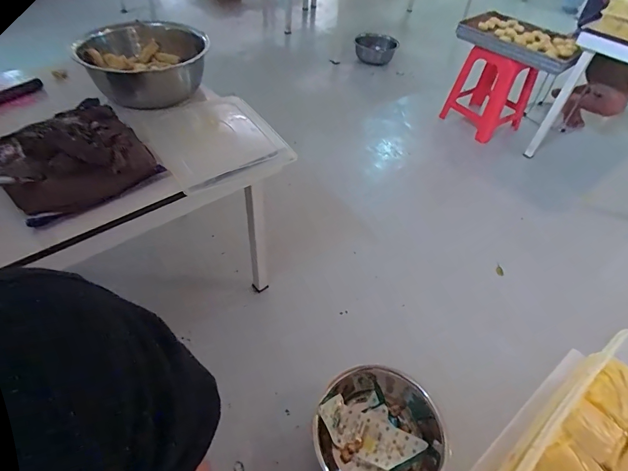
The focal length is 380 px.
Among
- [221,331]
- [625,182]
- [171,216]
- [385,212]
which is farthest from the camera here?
[625,182]

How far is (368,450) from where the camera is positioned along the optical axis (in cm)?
104.6

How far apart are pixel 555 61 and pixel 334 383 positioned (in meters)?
1.868

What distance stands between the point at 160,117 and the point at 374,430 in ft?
3.541

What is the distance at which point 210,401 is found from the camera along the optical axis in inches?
14.98

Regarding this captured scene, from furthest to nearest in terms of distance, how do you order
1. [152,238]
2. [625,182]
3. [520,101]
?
1. [520,101]
2. [625,182]
3. [152,238]

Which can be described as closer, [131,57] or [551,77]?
[131,57]

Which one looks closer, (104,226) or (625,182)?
(104,226)

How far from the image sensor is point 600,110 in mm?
2249

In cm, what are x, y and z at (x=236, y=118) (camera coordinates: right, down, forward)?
(-21.6, -32.5, 104.5)

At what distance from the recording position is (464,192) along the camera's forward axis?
195.2 cm

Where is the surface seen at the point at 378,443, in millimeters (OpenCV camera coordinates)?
(180, 584, 1057)

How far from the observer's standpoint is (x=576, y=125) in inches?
92.32

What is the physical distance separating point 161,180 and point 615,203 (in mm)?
2248

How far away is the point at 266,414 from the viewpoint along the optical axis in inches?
43.76

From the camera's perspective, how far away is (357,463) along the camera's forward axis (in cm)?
103.2

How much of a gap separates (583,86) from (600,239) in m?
0.923

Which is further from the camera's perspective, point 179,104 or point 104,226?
point 179,104

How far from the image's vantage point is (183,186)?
32.03 inches

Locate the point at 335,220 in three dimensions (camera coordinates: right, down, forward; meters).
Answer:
(0.104, -0.071, 1.808)

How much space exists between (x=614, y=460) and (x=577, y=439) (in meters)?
0.044

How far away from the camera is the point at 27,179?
691 millimetres

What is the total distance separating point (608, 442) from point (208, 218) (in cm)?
137.7
